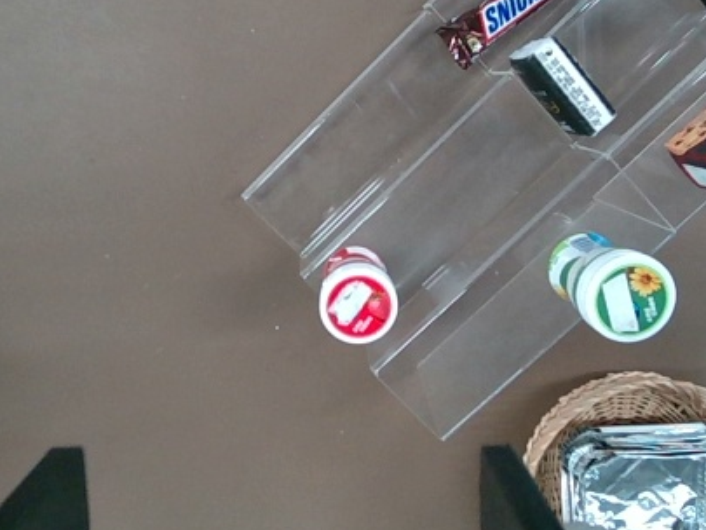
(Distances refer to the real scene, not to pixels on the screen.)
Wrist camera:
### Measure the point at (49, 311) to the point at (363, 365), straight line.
29.6 cm

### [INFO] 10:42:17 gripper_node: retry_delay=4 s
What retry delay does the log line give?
4 s

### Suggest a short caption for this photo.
Snacks on a clear display stand

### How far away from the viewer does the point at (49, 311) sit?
64.0 cm

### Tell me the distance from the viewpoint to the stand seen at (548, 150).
62.0 cm

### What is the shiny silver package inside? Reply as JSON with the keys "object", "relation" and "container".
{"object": "shiny silver package", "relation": "in", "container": "wicker basket"}

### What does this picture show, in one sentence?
Seen from above, a clear plastic tiered stand holds packaged snacks and round tubs on a brown surface, with a wicker basket holding a silver package nearby.

